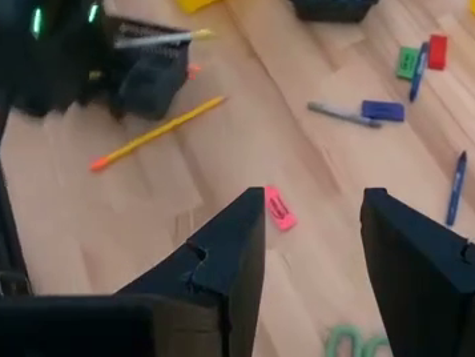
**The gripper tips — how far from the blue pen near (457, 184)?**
405 millimeters

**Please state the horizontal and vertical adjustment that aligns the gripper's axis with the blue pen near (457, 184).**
right 184 millimeters, then down 163 millimeters

